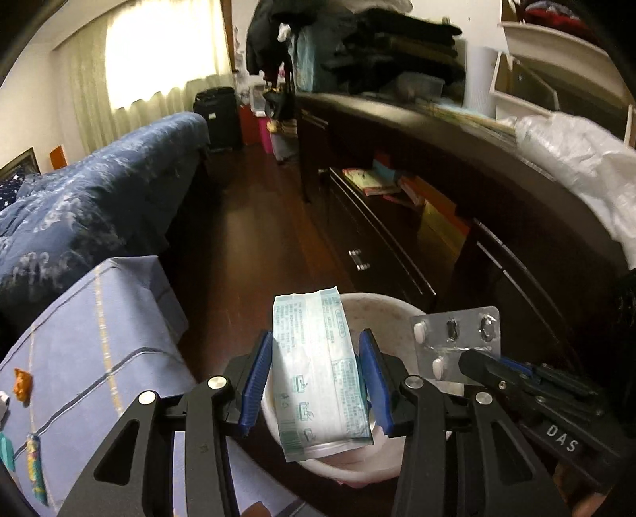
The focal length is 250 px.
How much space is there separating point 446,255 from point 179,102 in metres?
2.984

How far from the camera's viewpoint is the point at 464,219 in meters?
0.346

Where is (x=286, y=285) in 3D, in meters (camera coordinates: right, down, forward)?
(-0.106, 0.046, 0.924)

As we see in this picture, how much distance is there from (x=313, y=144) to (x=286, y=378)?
96.8 centimetres

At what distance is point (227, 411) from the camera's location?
0.067 m

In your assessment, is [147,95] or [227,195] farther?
[147,95]

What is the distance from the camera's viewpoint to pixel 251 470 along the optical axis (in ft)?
0.387

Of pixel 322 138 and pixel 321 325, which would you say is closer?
pixel 321 325

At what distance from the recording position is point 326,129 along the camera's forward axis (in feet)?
2.297

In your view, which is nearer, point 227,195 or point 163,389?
point 163,389

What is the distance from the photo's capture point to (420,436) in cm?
5.2

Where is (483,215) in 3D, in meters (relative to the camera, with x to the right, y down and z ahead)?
(0.207, -0.070, 0.239)

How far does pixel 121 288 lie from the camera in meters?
0.222

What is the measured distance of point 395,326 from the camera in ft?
1.024

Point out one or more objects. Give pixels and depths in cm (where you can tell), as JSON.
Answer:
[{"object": "orange scrap", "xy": [22, 383]}, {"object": "silver pill blister", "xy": [456, 338], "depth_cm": 14.7}, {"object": "white trash bin", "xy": [381, 308], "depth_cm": 30.5}, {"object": "yellow wrapper", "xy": [35, 461]}, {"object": "dark dresser", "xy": [456, 222], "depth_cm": 37.0}, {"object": "blue-clothed table", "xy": [99, 341]}]

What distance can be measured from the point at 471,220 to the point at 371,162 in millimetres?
617

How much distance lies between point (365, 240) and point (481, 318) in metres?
0.517

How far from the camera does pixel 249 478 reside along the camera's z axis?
106mm
